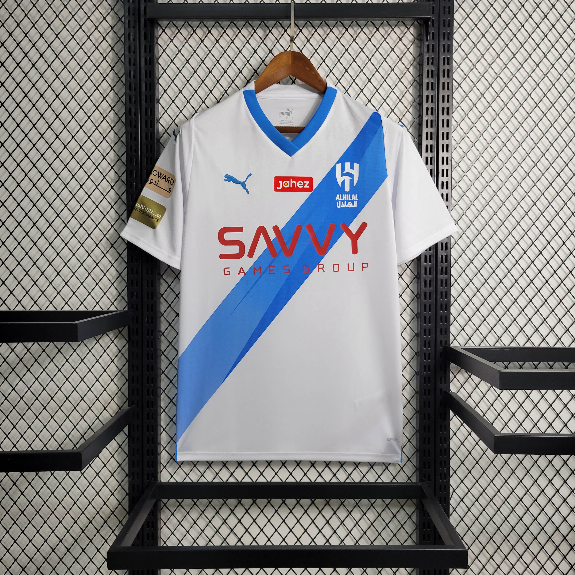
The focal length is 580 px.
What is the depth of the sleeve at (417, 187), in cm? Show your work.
Endpoints: (387, 119), (402, 262)
Real size ≈ 28.9 cm
Apparent size = √((402 − 387)² + (262 − 119)²) = 144 px
Distance = focal length × real size / apparent size = 580 × 28.9 / 144 = 116.4 cm
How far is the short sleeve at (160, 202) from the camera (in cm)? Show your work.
Endpoints: (192, 118), (177, 268)
Real size ≈ 30.2 cm
Apparent size = √((192 − 177)² + (268 − 118)²) = 151 px
Distance = focal length × real size / apparent size = 580 × 30.2 / 151 = 116.0 cm
